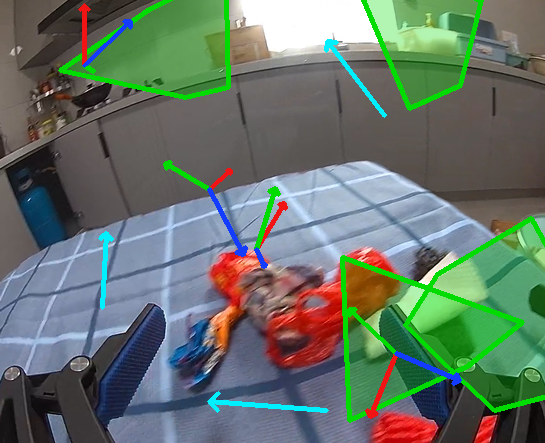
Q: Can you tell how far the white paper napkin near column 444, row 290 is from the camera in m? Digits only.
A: 0.183
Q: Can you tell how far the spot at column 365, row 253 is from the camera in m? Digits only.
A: 0.231
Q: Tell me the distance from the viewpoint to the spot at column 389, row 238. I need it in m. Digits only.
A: 0.329
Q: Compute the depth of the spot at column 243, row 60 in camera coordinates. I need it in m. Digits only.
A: 1.413
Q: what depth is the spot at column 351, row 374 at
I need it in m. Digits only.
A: 0.187
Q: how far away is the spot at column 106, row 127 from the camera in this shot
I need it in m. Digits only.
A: 1.247
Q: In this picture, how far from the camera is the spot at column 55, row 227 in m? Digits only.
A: 1.404
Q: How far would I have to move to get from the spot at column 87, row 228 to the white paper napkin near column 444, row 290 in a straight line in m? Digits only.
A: 2.012
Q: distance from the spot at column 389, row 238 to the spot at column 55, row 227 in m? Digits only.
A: 1.905
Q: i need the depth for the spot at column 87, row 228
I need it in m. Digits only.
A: 1.605
